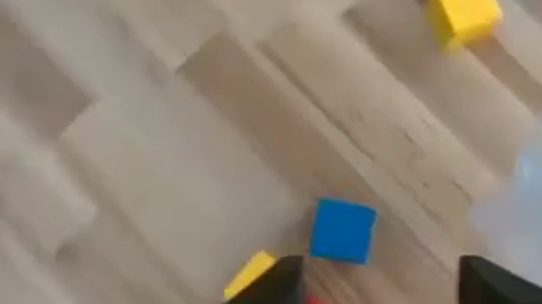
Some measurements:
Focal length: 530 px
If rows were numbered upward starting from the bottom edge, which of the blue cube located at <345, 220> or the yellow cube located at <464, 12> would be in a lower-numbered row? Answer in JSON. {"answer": "the blue cube"}
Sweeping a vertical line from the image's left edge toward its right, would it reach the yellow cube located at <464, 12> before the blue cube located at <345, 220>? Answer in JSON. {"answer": "no"}
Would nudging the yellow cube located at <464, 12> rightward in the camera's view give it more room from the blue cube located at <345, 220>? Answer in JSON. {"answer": "yes"}
